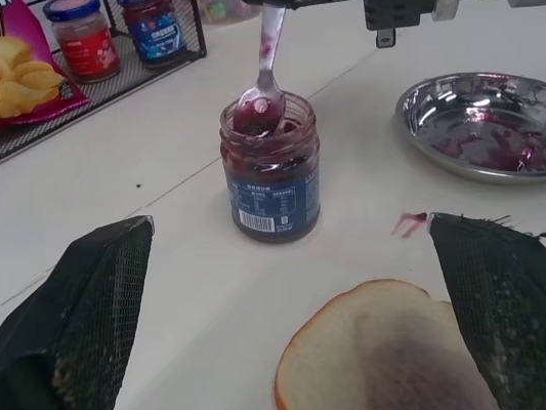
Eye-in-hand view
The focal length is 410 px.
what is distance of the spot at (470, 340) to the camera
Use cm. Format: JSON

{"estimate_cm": 8.7}

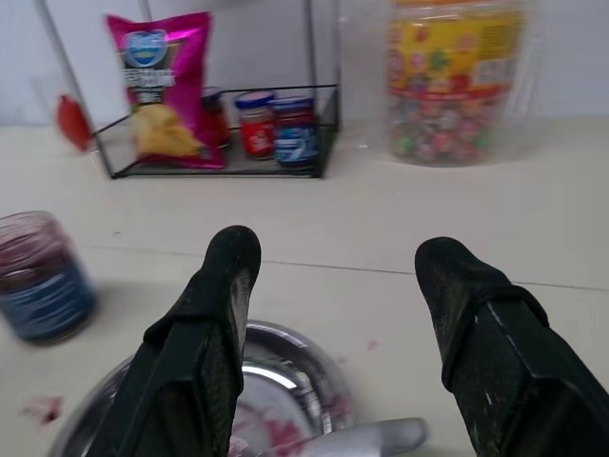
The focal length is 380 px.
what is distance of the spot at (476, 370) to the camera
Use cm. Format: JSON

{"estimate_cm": 7.1}

